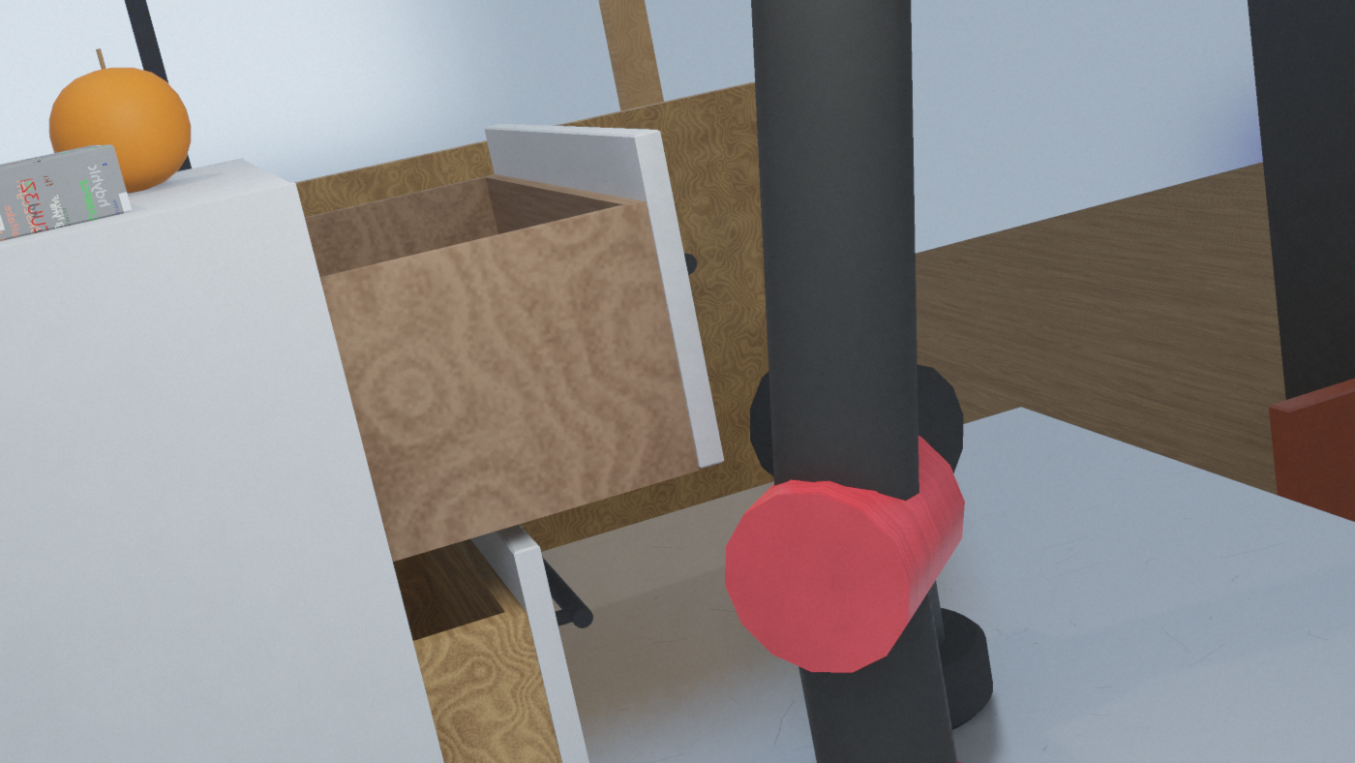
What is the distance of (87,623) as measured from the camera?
59.0 centimetres

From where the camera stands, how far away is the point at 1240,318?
4127 mm

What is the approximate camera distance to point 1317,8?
2855 millimetres

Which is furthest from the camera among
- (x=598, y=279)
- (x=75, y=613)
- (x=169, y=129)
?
(x=169, y=129)

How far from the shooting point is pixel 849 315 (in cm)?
54.9

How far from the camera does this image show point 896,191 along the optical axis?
54.2cm

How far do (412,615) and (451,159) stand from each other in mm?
479

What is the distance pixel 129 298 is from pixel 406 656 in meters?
0.19

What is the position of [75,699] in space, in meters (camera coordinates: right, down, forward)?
(-0.239, 0.126, 0.593)

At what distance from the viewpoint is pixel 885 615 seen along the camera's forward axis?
0.56 meters

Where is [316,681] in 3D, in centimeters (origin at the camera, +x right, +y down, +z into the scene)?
(-15.1, 12.5, 62.4)

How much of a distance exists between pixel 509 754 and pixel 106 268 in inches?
10.87

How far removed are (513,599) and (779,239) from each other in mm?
232

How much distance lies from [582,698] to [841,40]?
489 millimetres

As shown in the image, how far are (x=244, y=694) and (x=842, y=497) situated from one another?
26.1cm

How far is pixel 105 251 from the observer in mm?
569

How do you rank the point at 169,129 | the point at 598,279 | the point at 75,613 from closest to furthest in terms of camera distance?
the point at 75,613, the point at 598,279, the point at 169,129

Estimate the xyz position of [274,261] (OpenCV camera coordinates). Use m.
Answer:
(-0.159, -0.047, 0.590)

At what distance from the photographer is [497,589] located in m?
0.70

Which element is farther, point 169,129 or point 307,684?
point 169,129

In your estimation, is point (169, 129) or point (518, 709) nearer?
point (518, 709)

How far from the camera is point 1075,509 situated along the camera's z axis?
3.345 feet
